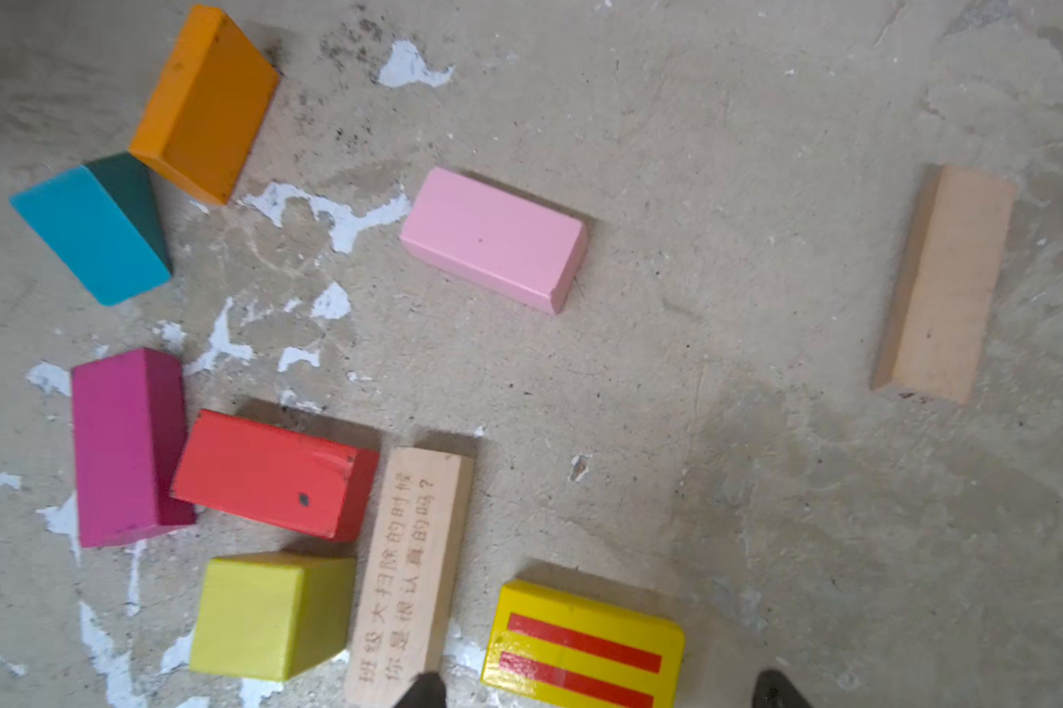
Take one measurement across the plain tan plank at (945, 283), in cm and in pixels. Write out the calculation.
True size ~ 7.6 cm
Endpoints: (920, 395), (972, 169)
Size in the image = sqrt((972 - 920)**2 + (395 - 169)**2) = 232 px
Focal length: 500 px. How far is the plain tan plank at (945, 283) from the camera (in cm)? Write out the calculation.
Depth = focal length * true size / size in the image = 500 * 7.6 / 232 = 16.4 cm
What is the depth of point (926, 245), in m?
0.163
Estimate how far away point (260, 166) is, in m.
0.201
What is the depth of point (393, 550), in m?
0.160
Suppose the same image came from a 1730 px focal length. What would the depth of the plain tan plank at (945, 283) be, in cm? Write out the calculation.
Depth = focal length * true size / size in the image = 1730 * 7.6 / 232 = 56.7 cm
